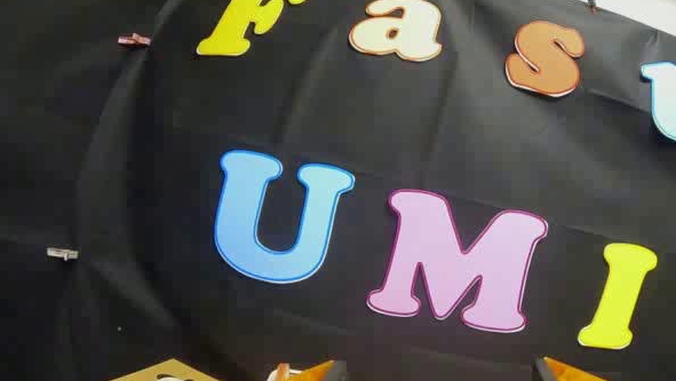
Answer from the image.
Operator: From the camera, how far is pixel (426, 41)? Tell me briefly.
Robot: Around 82.3 centimetres.
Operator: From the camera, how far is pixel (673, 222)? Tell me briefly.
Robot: Around 63.2 centimetres.
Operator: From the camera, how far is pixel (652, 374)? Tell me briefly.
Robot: Around 58.6 centimetres.
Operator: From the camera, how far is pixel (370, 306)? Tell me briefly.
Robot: Around 75.3 centimetres.
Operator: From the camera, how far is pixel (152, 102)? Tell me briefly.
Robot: Around 95.3 centimetres.
